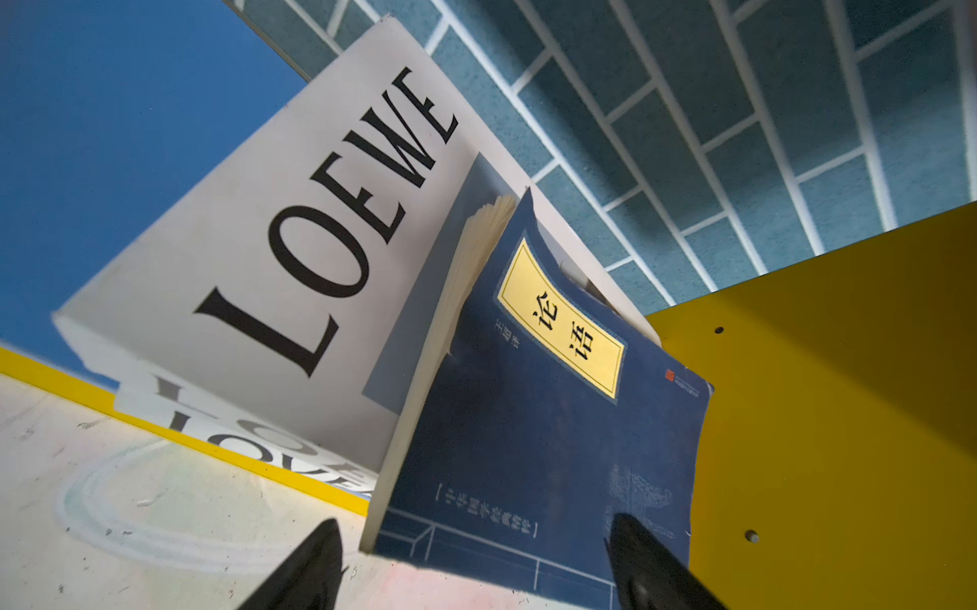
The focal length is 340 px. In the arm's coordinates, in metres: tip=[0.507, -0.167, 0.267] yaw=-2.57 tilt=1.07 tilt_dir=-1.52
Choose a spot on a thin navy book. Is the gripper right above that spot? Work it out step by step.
Thin navy book: pixel (545, 423)
Spot straight below the gripper: (432, 527)
Offset right in the image ≈ 0.055 m
Offset up in the image ≈ 0.034 m
Image right, in the arm's axes = (cos(yaw), sin(yaw)) = (cos(-2.57), sin(-2.57)) = (-0.841, -0.541)
Image up, in the arm's axes = (-sin(yaw), cos(yaw)) = (0.541, -0.841)
Move = offset right · image right + offset up · image up = 0.055 · (-0.841, -0.541) + 0.034 · (0.541, -0.841) = (-0.028, -0.058) m
Target = tip + move = (0.507, -0.167) + (-0.028, -0.058) = (0.479, -0.225) m
Length of the move = √((-0.028)² + (-0.058)²) = 0.064 m
Lined up (within 0.02 m)? 0.064 ≥ 0.02, so no
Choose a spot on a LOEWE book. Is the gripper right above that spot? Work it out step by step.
LOEWE book: pixel (265, 265)
Spot straight below the gripper: (432, 527)
Offset right in the image ≈ -0.059 m
Offset up in the image ≈ 0.068 m
Image right, in the arm's axes = (cos(yaw), sin(yaw)) = (cos(-2.57), sin(-2.57)) = (-0.841, -0.541)
Image up, in the arm's axes = (-sin(yaw), cos(yaw)) = (0.541, -0.841)
Move = offset right · image right + offset up · image up = -0.059 · (-0.841, -0.541) + 0.068 · (0.541, -0.841) = (0.086, -0.025) m
Target = tip + move = (0.507, -0.167) + (0.086, -0.025) = (0.593, -0.192) m
Length of the move = √(0.086² + (-0.025)²) = 0.090 m
Lined up (within 0.02 m)? 0.090 ≥ 0.02, so no
